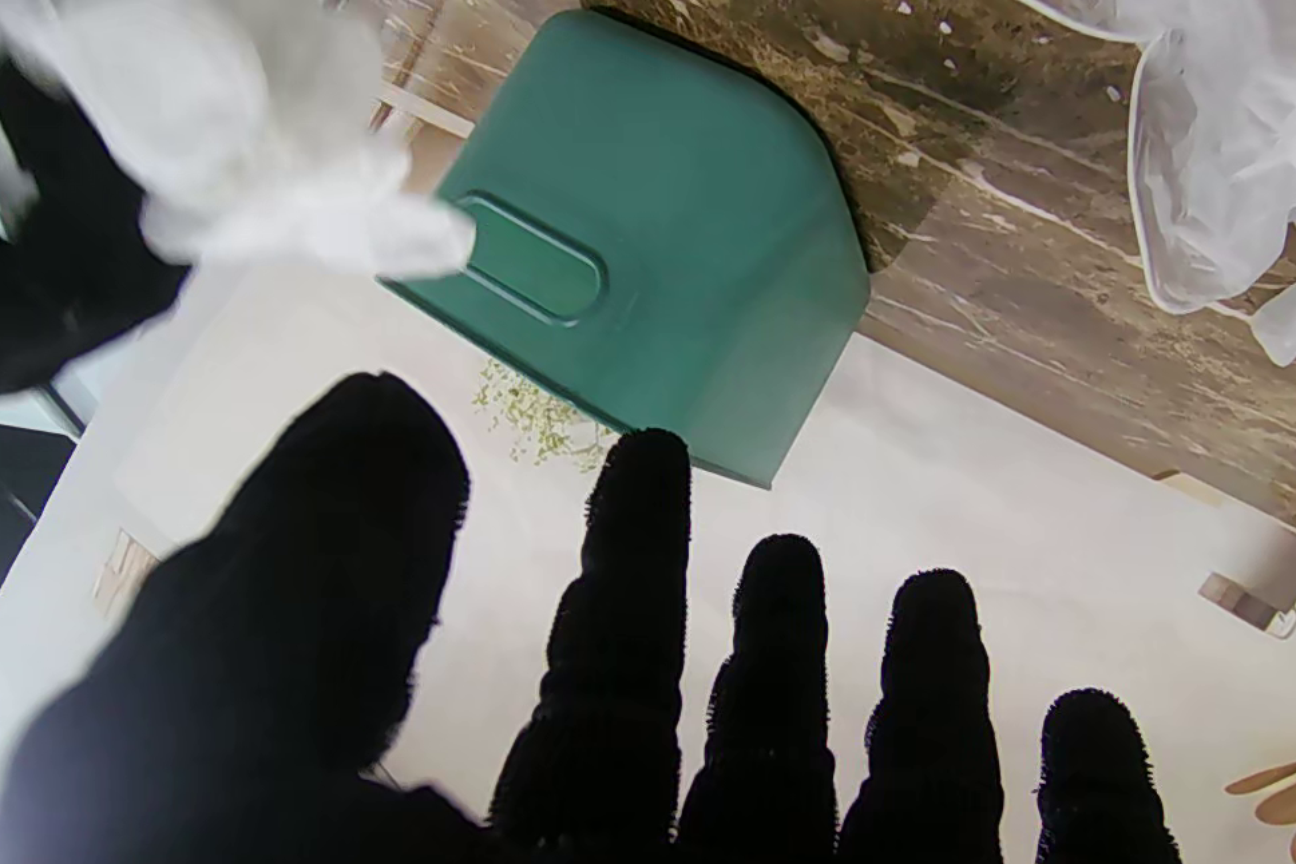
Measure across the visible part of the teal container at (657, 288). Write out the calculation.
True span ≈ 14.2 cm
Opposite edges: (569, 400), (744, 75)
Span in the image = √((744 − 569)² + (400 − 75)²) = 369 px
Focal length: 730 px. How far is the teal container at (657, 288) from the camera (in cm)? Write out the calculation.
Distance = focal length × true span / span in the image = 730 × 14.2 / 369 = 28.1 cm
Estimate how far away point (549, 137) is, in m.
0.293
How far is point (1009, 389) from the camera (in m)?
0.525
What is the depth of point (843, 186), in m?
0.339
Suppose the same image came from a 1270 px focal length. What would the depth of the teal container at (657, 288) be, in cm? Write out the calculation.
Distance = focal length × true span / span in the image = 1270 × 14.2 / 369 = 48.9 cm
